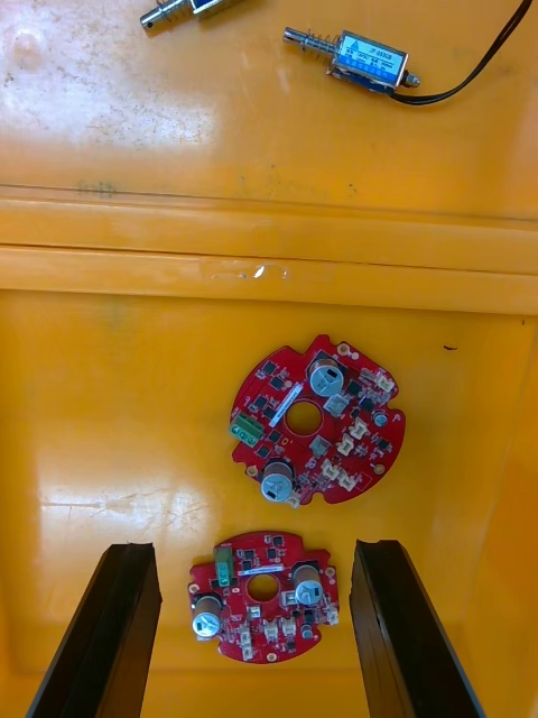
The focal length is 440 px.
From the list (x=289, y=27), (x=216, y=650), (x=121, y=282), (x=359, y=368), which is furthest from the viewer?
(x=216, y=650)

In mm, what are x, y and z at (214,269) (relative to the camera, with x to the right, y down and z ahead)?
(-15, -27, 154)

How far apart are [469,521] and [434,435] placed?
0.067m

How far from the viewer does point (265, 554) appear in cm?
26.6

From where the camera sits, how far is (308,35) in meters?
0.181

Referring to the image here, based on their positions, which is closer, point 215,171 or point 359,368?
point 215,171

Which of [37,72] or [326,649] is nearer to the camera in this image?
[37,72]

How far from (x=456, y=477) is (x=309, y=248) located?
0.185 meters

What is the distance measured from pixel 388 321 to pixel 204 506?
0.487 feet

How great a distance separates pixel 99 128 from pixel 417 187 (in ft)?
0.493

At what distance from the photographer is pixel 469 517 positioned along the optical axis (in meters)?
0.270

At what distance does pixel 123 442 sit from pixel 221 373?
68mm

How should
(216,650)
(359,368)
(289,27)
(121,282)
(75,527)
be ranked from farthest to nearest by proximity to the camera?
(216,650)
(75,527)
(359,368)
(289,27)
(121,282)

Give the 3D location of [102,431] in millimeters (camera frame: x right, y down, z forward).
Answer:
(-85, 46, 241)

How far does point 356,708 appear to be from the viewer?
0.971 ft

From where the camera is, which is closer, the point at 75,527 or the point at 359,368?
the point at 359,368

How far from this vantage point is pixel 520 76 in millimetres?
197

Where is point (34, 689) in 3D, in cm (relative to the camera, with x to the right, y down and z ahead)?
(-14.7, 22.4, 28.6)

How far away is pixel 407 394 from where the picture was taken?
0.243 meters

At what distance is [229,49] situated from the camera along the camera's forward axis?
0.190 meters

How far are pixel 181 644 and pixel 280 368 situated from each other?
8.06 inches

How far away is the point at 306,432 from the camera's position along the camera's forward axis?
24.2 cm

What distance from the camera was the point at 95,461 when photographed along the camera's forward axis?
0.808ft
